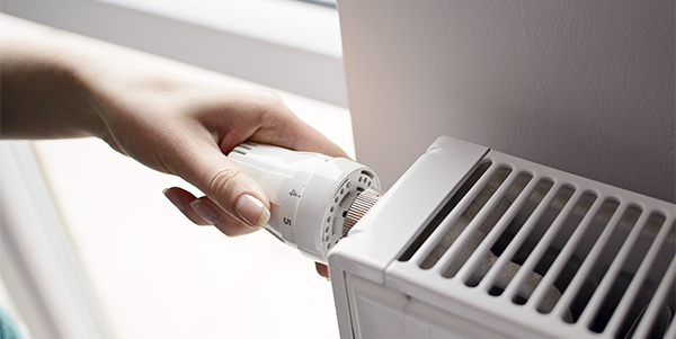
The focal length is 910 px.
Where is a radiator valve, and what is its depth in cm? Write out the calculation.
Location: (309, 194)
Edge pixels: (230, 153), (358, 219)
Span in the image = √((358 − 230)² + (219 − 153)²) = 144 px
True span ≈ 6.3 cm
Depth = focal length × true span / span in the image = 910 × 6.3 / 144 = 39.8 cm
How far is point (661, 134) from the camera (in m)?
0.370
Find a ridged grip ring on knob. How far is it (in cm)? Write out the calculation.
Location: (361, 207)
Edge pixels: (343, 237), (375, 189)
Span in the image = √((375 − 343)² + (237 − 189)²) = 58 px
True span ≈ 2.5 cm
Depth = focal length × true span / span in the image = 910 × 2.5 / 58 = 39.2 cm
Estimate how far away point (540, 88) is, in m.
0.391
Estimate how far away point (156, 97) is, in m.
0.470
